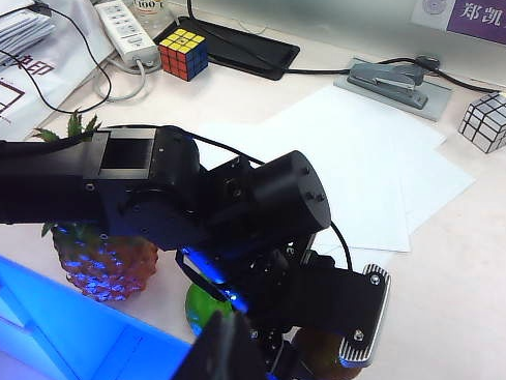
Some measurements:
1. Which way in the onboard image, up or down, gets the tool pointing at the brown kiwi near x=319, y=361?
down
2. how much left or right till im lined up with the apple near x=204, y=305
left 62 mm
3. Checking alignment with the pineapple near x=98, y=260: does the arm go left or right?
left
4. Does reaching the brown kiwi near x=319, y=361 mean moving the hand left or right?
right
